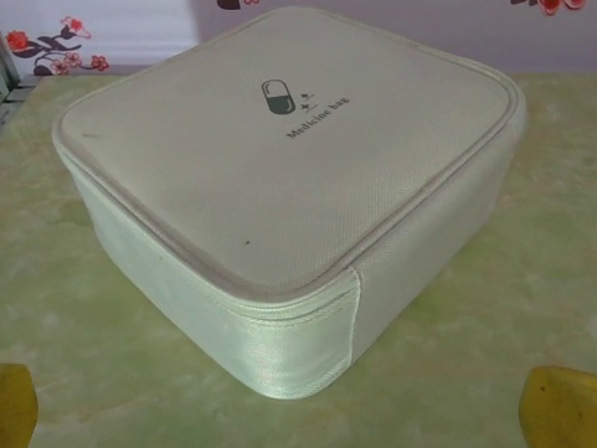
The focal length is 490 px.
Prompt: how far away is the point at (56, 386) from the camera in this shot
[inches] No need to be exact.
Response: approximately 11 inches

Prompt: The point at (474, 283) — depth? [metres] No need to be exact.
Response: approximately 0.33 metres

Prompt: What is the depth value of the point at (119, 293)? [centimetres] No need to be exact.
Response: approximately 32 centimetres

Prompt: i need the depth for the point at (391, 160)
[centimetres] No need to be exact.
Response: approximately 28 centimetres

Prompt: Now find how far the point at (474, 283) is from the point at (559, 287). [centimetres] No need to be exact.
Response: approximately 5 centimetres

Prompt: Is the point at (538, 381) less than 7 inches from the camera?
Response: yes

